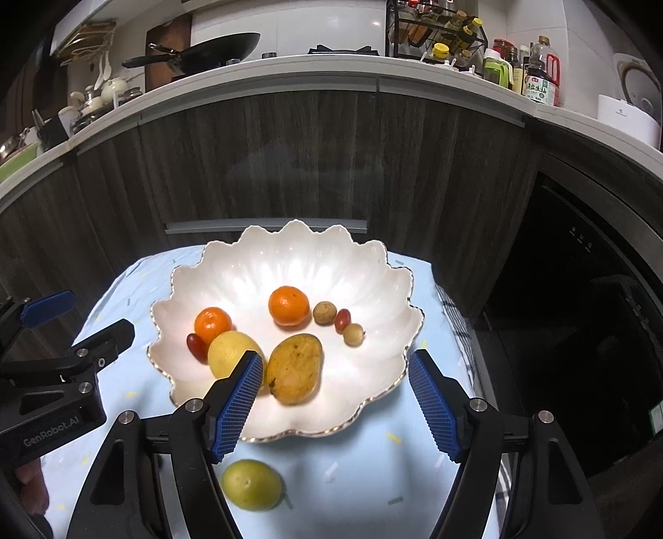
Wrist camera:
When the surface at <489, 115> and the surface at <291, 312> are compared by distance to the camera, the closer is the surface at <291, 312>.
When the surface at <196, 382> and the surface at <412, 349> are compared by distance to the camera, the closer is the surface at <196, 382>.
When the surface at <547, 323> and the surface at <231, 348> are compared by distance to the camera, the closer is the surface at <231, 348>.
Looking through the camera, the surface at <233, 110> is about 42.5cm away.
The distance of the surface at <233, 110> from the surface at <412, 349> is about 56.5cm.
